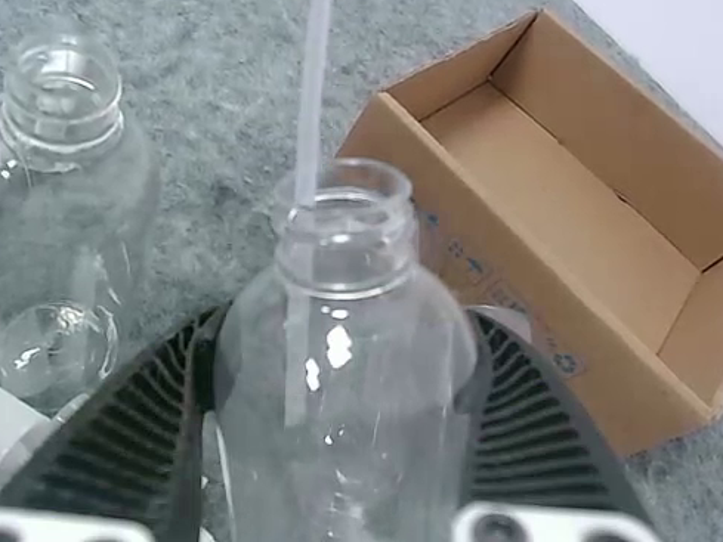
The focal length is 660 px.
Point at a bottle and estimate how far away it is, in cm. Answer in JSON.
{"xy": [345, 350], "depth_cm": 10.1}
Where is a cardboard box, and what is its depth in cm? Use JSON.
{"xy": [578, 210], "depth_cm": 31.6}
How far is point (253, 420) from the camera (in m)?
0.106
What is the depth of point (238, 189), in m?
0.248
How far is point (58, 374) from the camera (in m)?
0.184
